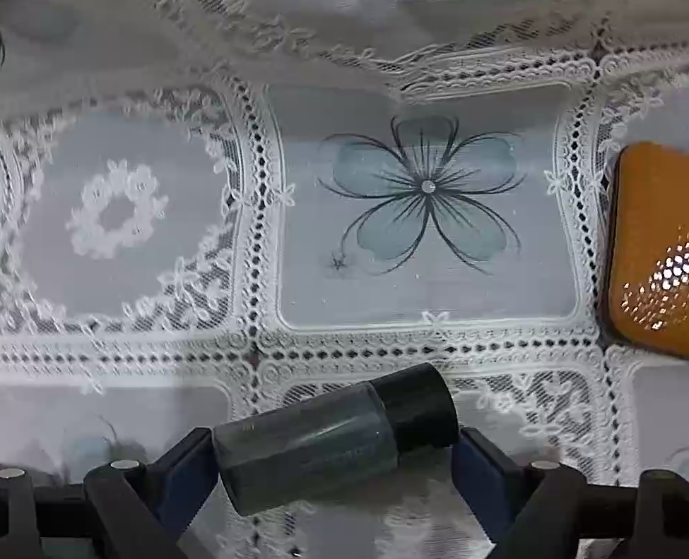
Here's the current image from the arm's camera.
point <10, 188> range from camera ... 8 in
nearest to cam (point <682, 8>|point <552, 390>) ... point <682, 8>
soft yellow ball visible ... no
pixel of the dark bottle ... <334, 447>
